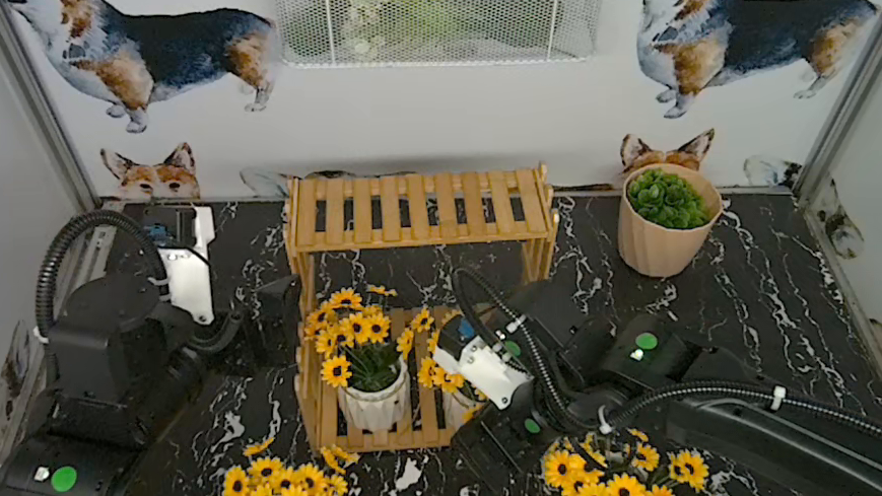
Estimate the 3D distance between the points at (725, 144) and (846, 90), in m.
0.183
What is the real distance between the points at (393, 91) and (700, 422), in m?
0.749
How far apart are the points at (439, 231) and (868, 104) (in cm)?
73.1
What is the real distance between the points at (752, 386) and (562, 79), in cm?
70.2
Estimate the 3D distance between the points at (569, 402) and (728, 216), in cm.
77.1
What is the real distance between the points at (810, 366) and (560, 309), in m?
0.614
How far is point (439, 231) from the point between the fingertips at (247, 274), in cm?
22.9
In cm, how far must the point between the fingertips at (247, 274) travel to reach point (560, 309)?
28.3
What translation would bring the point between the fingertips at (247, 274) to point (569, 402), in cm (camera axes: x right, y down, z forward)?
27.1, 9.6, -11.0
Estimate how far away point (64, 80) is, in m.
1.089
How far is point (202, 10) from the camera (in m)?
1.024
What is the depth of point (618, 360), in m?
0.554
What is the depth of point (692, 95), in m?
1.151
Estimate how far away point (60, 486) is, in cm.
46.0
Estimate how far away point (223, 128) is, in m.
1.178
